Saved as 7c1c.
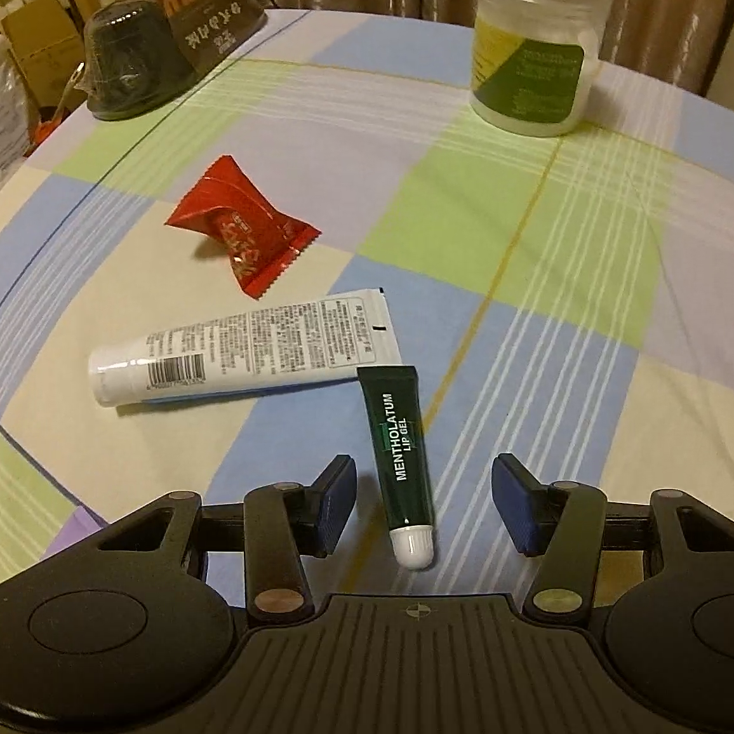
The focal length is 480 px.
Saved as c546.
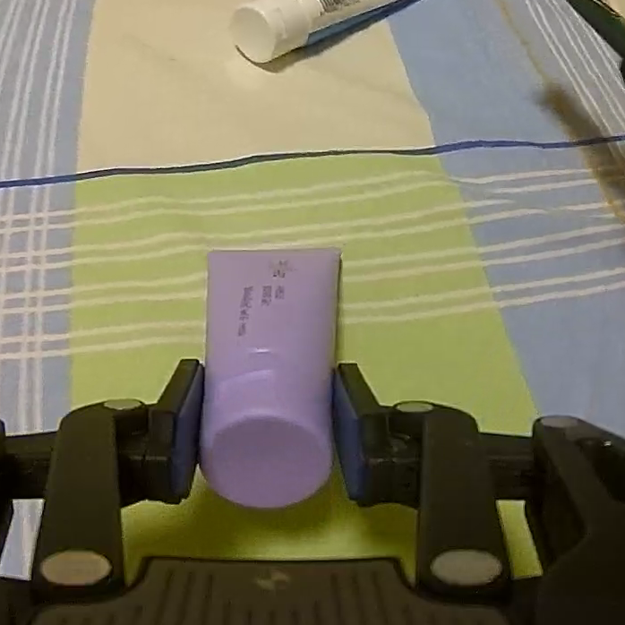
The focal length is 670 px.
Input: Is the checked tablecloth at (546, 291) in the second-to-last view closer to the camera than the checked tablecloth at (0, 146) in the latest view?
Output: yes
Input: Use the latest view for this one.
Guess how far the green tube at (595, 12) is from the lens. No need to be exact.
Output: 0.22 metres
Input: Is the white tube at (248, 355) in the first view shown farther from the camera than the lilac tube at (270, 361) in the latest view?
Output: yes
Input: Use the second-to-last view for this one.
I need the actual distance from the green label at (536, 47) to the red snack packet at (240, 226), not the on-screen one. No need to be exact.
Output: 0.19 metres
